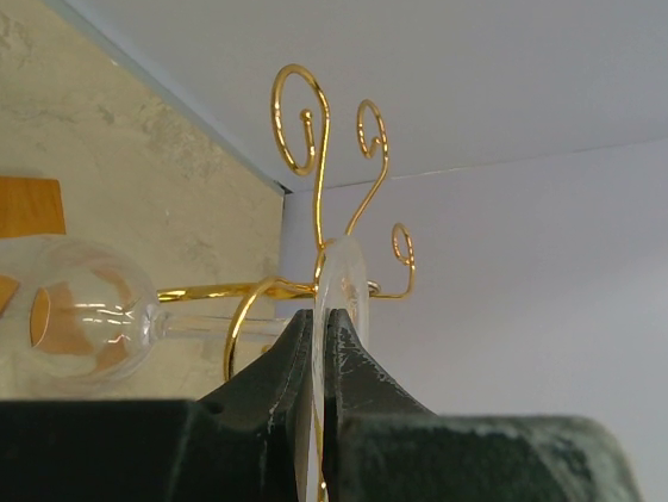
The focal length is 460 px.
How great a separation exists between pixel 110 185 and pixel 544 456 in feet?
1.86

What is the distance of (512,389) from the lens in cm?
69.6

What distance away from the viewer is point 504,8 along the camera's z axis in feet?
1.62

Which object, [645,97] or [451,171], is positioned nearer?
[645,97]

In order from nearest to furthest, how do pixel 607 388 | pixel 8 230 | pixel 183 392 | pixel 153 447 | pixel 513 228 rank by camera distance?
pixel 153 447 → pixel 8 230 → pixel 183 392 → pixel 607 388 → pixel 513 228

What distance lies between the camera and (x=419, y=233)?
82.4 centimetres

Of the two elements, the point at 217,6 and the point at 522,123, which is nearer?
the point at 217,6

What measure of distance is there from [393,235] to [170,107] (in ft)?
1.35

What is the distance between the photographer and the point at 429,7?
19.58 inches

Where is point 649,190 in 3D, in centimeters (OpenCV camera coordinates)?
(48.9, -9.4, 69.4)

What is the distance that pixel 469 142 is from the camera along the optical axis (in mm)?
749

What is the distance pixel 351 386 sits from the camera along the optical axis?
84mm

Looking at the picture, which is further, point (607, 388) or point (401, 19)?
point (607, 388)

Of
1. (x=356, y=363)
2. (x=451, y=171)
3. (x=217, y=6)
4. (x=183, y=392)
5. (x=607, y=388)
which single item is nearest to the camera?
(x=356, y=363)

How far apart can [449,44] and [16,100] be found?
0.46 meters

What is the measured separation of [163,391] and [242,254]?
0.827 feet

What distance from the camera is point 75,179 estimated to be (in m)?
0.48

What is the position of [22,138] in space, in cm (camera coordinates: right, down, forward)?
(-29.2, -10.5, 43.6)

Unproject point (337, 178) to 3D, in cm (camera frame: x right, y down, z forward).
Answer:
(0.7, -14.0, 89.3)

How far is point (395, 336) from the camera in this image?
0.79 metres

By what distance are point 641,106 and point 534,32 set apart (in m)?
0.23

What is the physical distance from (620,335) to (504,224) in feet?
0.79

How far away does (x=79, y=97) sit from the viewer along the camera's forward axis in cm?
49.5
